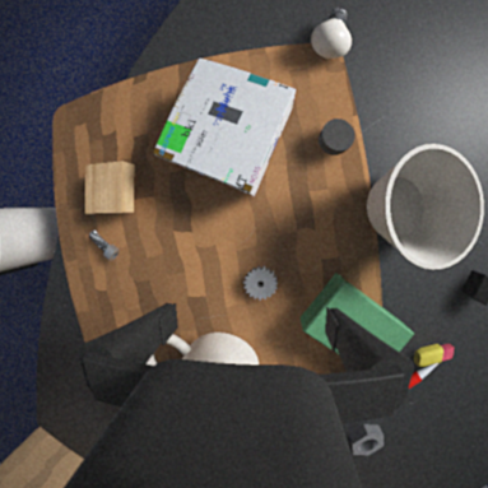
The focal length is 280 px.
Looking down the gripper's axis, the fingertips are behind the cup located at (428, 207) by 92 mm.
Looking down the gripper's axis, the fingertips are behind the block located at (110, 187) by 82 mm.
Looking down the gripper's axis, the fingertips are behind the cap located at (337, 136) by 83 mm.
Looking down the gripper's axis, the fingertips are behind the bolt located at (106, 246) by 96 mm.
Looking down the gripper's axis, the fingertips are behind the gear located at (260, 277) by 94 mm.
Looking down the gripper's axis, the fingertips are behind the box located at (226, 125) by 61 mm.
